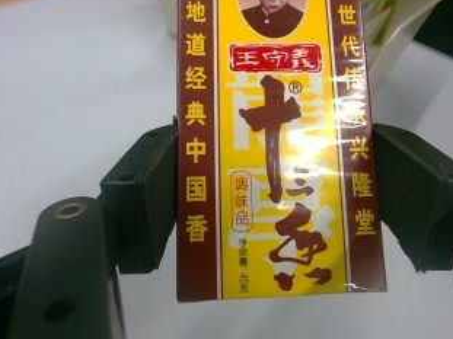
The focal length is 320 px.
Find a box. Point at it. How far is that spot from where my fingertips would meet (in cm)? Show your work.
Where the fingertips would meet: at (270, 151), depth ≈ 10.8 cm
Box: at (278, 221), depth ≈ 8.1 cm
Forward = object depth - fingertip depth = 8.1 - 10.8 = -2.7 cm
Right of the fingertips ≈ 0.1 cm
Down from the fingertips ≈ 1.9 cm
Straight-line distance = √(forward² + right² + down²) = √((-2.7)² + 0.1² + 1.9²) = 3.3 cm
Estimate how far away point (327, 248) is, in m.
0.08
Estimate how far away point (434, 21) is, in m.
0.40
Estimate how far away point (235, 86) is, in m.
0.09
